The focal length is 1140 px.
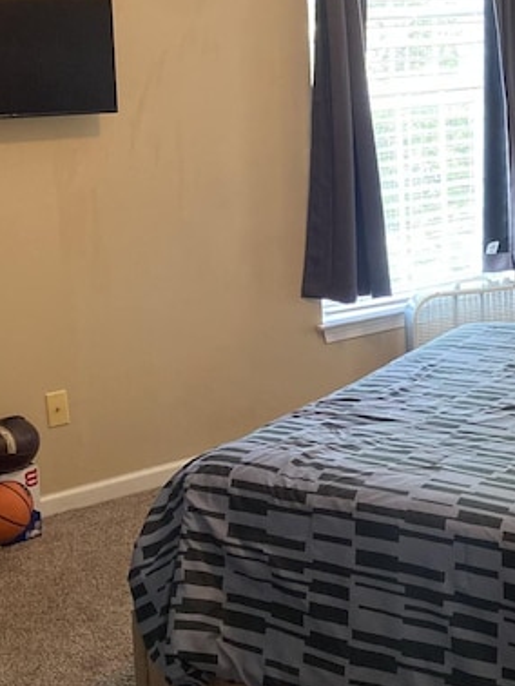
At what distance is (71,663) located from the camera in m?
2.88

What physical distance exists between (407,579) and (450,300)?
2.47 m

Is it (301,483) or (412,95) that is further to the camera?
(412,95)

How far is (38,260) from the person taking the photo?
367 cm

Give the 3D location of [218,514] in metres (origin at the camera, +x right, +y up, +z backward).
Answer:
(-0.08, -0.35, -2.35)

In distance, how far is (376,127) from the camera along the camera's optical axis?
431 centimetres

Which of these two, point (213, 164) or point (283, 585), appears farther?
point (213, 164)

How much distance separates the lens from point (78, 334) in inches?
149

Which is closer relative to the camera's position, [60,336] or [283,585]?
[283,585]

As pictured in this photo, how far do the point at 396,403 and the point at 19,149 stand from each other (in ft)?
5.16

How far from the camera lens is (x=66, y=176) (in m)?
3.67

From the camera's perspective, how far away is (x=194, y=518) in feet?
7.77

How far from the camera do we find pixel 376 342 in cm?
446

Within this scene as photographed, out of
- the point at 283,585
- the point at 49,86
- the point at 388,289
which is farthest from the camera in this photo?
the point at 388,289

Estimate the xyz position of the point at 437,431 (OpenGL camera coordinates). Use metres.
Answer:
(0.40, -0.19, -2.49)

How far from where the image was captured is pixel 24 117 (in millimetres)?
3487

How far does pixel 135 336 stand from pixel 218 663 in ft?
5.78

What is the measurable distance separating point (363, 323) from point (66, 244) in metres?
1.25

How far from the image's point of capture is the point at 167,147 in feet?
12.6

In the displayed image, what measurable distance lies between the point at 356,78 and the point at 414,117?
1.50 feet

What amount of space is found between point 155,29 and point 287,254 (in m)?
0.94

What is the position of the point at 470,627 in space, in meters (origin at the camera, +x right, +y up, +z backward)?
(0.38, -0.50, -2.03)

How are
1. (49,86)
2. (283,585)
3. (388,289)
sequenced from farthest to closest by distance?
(388,289), (49,86), (283,585)
